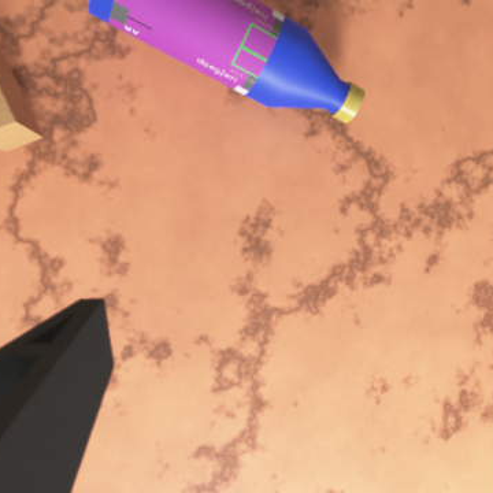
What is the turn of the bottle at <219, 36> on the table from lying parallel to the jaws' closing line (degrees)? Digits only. 26
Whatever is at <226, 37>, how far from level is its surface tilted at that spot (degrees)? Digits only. 19
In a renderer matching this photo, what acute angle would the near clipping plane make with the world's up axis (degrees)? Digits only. 76
